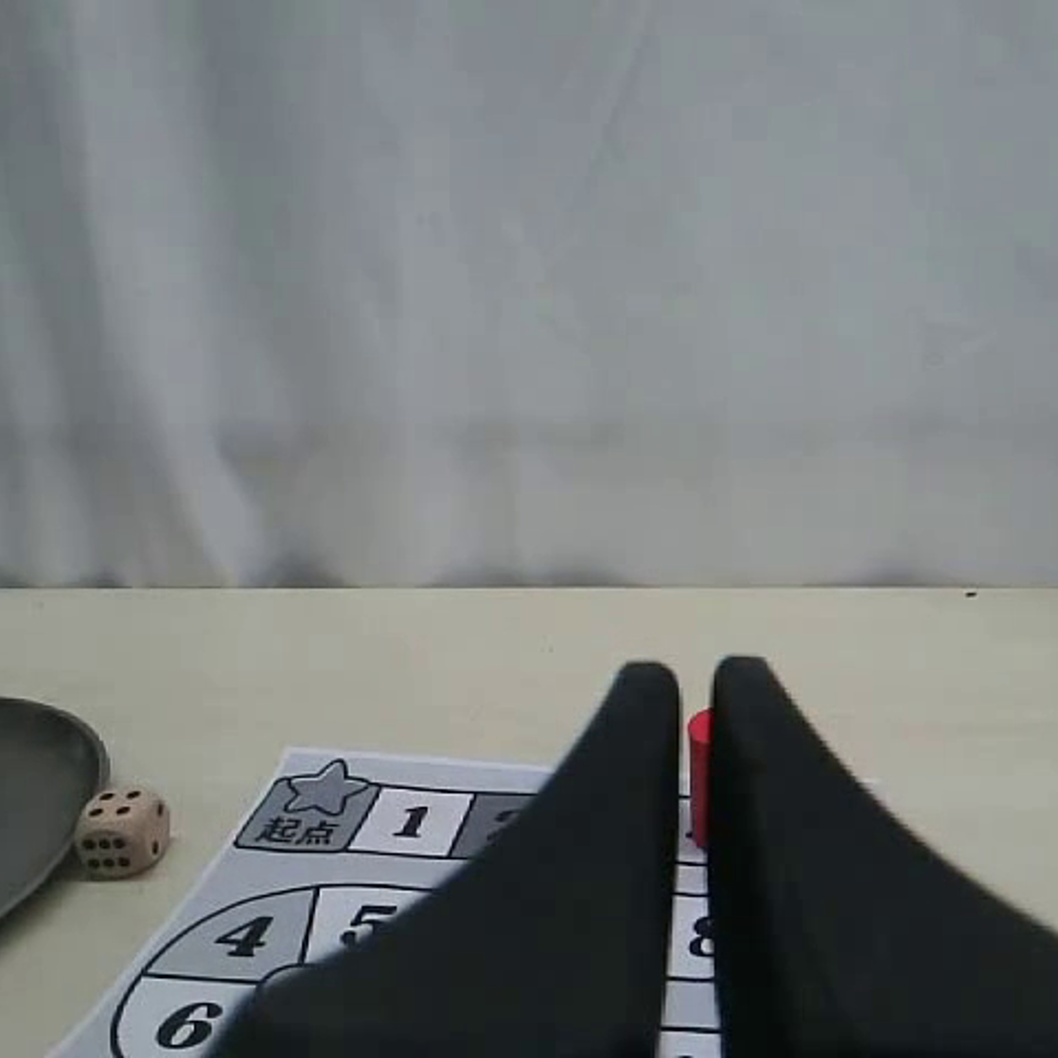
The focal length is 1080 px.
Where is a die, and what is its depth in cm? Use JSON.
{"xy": [122, 829], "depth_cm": 46.3}
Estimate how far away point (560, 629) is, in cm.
67.8
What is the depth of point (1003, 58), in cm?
60.5
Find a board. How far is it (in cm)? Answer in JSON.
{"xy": [333, 884], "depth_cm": 46.2}
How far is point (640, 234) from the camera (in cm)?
65.4
